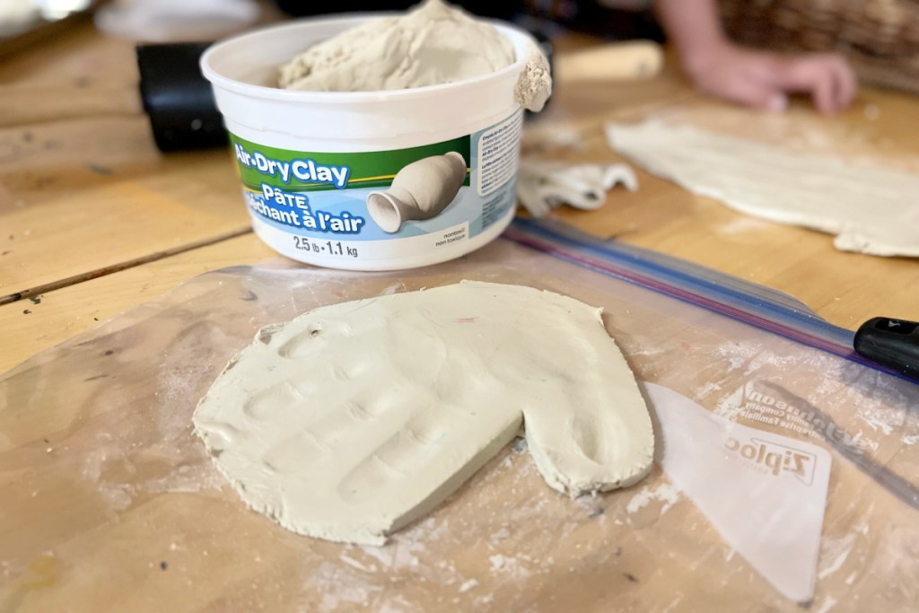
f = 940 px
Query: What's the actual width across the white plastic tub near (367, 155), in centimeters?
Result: Something like 13.2 centimeters.
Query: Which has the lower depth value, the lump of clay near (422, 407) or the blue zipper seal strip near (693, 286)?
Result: The lump of clay, I think.
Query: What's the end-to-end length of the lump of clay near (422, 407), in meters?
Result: close to 0.162 meters
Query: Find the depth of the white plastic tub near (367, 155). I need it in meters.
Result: The camera is 0.394 meters from the white plastic tub near (367, 155).
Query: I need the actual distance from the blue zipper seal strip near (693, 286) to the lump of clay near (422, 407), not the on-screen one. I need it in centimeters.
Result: approx 15.4 centimeters
